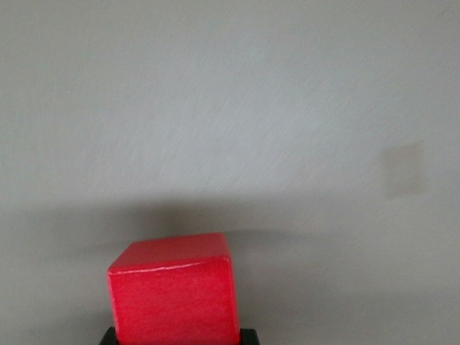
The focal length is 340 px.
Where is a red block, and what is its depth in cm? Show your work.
Position in the image: (171, 284)
Edges: (114, 312), (235, 298)
Apparent size = √((235 - 114)² + (312 - 298)²) = 122 px
True size ≈ 5.0 cm
Distance = focal length · true size / apparent size = 340 · 5.0 / 122 = 13.9 cm
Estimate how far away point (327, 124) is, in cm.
18.0
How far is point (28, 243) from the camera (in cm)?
18.8
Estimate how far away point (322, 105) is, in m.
0.179
